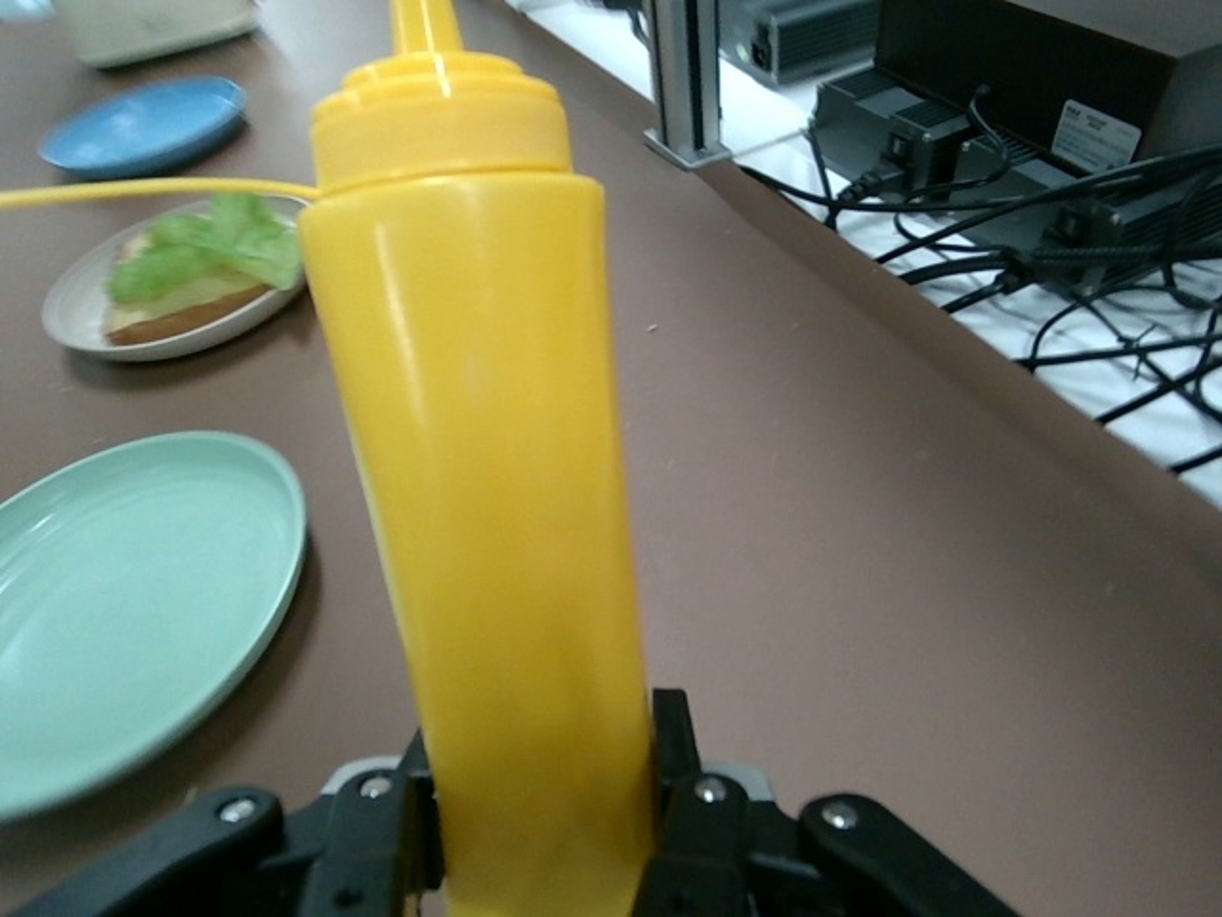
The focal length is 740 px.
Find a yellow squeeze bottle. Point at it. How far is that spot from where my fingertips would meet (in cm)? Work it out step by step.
Where the fingertips would meet: at (567, 730), depth ≈ 16.4 cm
Yellow squeeze bottle: at (451, 230), depth ≈ 8.3 cm
Forward = object depth - fingertip depth = 8.3 - 16.4 = -8.1 cm
Right of the fingertips ≈ -0.8 cm
Down from the fingertips ≈ -8.6 cm
Distance = √(forward² + right² + down²) = √((-8.1)² + (-0.8)² + (-8.6)²) = 11.8 cm
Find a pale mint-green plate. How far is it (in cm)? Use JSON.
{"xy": [149, 558], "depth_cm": 37.0}
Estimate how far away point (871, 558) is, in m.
0.325
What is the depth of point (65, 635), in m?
0.344
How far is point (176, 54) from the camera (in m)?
1.002
